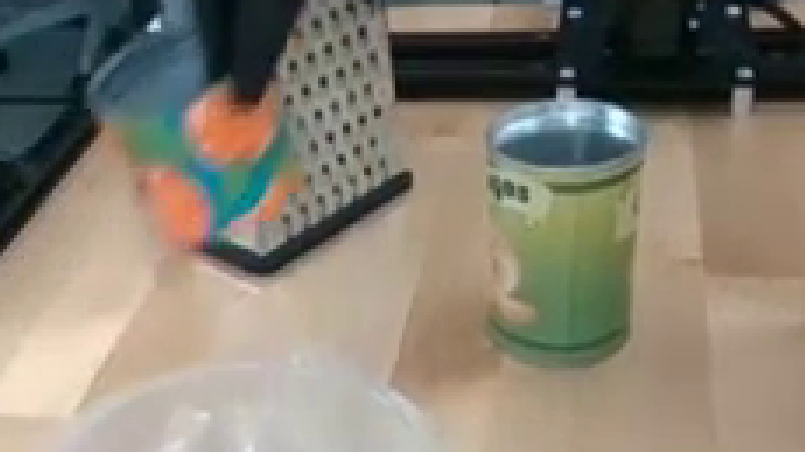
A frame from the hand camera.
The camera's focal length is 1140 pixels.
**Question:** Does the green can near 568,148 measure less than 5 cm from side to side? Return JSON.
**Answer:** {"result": false}

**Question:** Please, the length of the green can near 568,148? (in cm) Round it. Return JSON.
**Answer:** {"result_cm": 11}

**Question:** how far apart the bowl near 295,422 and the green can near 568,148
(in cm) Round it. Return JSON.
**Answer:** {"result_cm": 17}

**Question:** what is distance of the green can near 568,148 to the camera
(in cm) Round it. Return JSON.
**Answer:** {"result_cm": 49}

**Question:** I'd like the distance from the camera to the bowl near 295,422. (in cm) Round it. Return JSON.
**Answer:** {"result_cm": 46}

